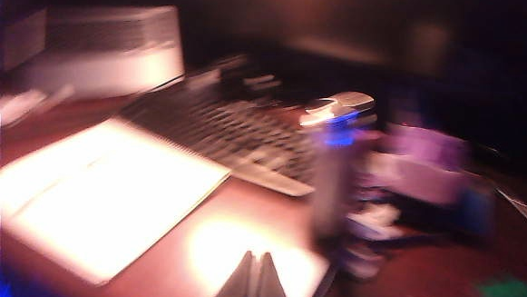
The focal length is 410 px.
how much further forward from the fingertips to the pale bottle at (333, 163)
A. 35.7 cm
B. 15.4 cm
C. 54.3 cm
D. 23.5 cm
A. 35.7 cm
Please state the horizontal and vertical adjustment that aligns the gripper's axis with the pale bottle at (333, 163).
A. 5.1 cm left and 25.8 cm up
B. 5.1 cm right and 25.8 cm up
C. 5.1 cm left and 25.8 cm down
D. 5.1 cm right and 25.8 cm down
D. 5.1 cm right and 25.8 cm down
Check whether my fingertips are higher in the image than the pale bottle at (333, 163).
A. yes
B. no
B. no
